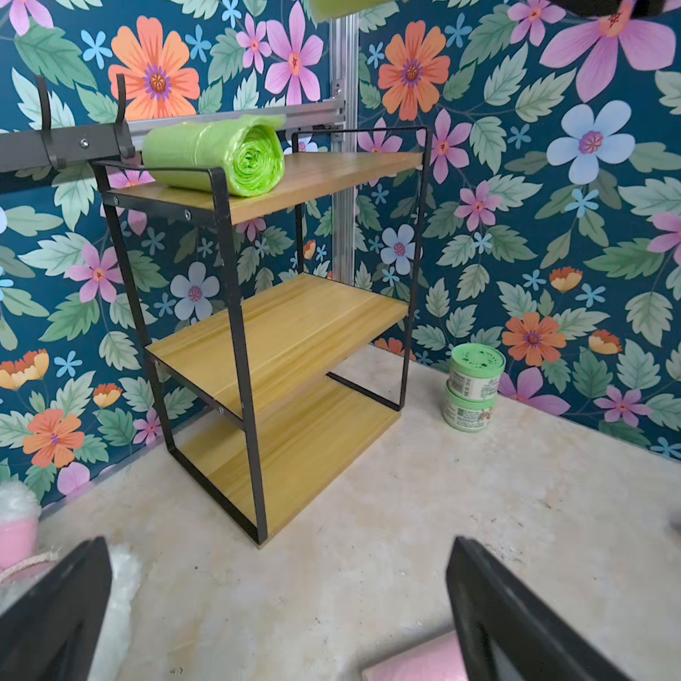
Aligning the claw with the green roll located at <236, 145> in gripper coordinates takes 3.4 cm to the left and 8.3 cm up.
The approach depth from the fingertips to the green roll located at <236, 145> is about 23.6 cm.
